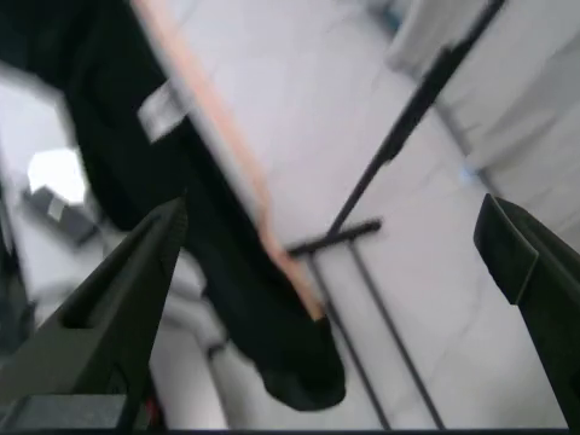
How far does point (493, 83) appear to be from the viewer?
1.380m

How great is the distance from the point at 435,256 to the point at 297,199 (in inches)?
19.76

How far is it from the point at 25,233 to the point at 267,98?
2.893 ft

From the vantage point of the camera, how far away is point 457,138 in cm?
153.3

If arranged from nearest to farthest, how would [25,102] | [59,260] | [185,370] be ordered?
[185,370] < [59,260] < [25,102]

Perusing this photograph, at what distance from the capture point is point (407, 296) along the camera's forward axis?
3.994 ft

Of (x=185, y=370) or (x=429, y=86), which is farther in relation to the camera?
(x=185, y=370)

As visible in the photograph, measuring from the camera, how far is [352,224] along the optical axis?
129.1 cm

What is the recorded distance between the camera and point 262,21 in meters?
1.623

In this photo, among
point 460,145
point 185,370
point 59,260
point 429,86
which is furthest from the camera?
point 460,145

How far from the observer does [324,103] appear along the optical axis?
149.4 cm

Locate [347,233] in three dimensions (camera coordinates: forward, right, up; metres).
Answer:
(1.230, 0.182, -0.051)

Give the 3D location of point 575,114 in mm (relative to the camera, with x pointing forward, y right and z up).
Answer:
(1142, 868, 314)

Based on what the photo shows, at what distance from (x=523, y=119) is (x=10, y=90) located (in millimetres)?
1666

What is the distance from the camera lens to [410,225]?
1334 millimetres

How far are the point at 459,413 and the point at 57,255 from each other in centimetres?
119.1

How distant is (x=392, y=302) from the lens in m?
1.200

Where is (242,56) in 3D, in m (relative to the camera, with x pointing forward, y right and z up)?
(1.518, -0.183, 0.626)

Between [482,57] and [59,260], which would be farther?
[482,57]

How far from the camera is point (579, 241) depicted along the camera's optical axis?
1.186 m

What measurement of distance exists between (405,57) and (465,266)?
0.900 meters

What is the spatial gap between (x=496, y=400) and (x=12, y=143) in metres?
1.615

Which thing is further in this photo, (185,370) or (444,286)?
(444,286)
